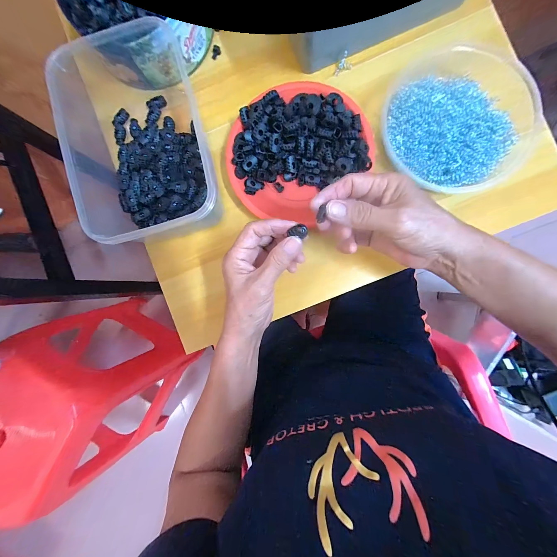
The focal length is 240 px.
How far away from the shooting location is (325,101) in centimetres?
31.5

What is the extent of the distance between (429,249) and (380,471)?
0.183 m

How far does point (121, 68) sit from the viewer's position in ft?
1.093

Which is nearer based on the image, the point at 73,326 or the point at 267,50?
the point at 267,50

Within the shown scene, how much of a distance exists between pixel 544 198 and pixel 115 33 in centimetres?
60.0

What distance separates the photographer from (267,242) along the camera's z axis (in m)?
0.260

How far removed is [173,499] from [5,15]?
824 mm

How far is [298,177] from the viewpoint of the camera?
336 mm

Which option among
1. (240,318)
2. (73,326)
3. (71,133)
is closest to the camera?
(240,318)

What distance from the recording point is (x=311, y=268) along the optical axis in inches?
13.67

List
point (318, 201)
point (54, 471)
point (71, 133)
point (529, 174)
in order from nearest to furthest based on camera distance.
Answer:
1. point (318, 201)
2. point (71, 133)
3. point (529, 174)
4. point (54, 471)

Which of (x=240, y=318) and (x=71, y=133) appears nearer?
(x=240, y=318)

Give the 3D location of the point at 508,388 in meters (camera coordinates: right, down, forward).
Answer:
(0.593, 0.284, 0.608)

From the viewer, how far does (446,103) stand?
1.011 ft

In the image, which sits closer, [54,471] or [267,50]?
[267,50]

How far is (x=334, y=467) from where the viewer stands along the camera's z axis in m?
0.190

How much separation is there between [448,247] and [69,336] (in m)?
0.892

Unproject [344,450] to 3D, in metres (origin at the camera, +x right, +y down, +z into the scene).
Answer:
(0.056, 0.145, 0.200)

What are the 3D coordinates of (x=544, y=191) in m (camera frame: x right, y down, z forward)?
(0.372, -0.121, 0.330)

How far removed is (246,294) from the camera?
233 millimetres

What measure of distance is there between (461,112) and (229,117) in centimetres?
31.9

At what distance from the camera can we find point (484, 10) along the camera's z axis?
32.6 centimetres

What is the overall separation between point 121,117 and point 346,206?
1.242 ft
